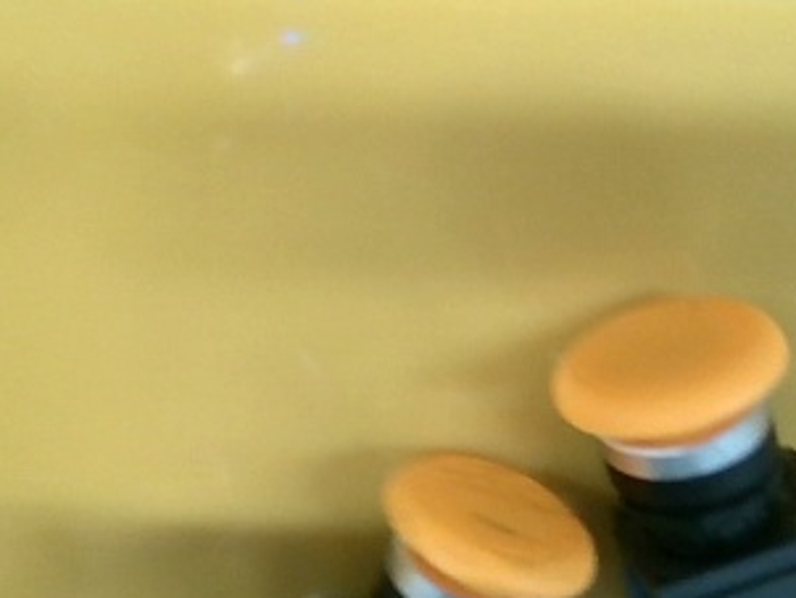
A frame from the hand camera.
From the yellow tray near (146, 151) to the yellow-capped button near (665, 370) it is 97 millimetres.
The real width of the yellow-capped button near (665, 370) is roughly 37 millimetres.
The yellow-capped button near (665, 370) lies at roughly 169 millimetres from the camera.
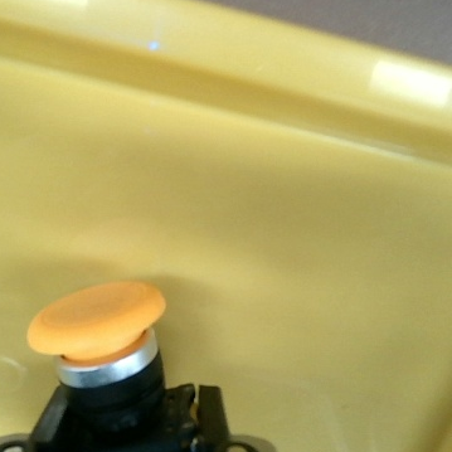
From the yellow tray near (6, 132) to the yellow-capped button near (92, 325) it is 68 millimetres.
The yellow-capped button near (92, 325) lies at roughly 134 millimetres from the camera.
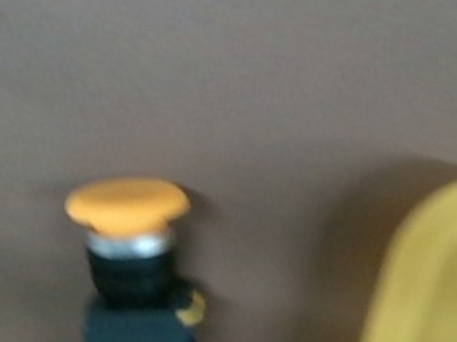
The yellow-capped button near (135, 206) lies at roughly 240 millimetres from the camera.
